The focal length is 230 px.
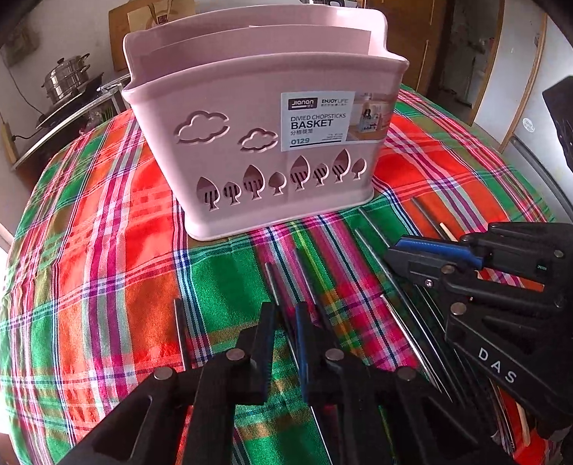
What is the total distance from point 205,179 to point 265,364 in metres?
0.099

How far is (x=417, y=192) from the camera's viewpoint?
0.177m

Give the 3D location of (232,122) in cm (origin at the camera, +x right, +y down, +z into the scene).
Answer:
(-2.5, -5.2, 10.0)

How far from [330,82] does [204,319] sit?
141 millimetres

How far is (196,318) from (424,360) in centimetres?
13.6

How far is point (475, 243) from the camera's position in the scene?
0.102 m

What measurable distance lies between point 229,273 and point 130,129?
12.13 inches

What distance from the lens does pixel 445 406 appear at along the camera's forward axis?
4.3 cm

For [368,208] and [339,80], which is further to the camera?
[368,208]

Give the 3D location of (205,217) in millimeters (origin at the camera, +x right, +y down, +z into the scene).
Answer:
(-53, -10, 146)

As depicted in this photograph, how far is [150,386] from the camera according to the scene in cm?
5.5

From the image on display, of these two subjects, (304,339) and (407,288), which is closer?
(304,339)

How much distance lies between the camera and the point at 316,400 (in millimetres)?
62

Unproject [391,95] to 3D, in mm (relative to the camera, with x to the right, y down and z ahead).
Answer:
(58, -78, 105)

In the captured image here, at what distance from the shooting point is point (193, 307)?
125 mm

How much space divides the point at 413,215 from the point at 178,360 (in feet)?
0.624

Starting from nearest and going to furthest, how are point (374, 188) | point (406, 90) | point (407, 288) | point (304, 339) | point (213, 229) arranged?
point (304, 339) → point (407, 288) → point (213, 229) → point (374, 188) → point (406, 90)

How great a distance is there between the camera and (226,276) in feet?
0.449

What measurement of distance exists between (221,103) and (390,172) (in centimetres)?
15.8

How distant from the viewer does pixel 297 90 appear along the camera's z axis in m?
0.094

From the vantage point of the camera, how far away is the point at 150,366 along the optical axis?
10.2cm

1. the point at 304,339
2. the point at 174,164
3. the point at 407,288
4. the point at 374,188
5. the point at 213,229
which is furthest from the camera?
the point at 374,188

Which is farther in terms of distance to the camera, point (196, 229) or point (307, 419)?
point (196, 229)
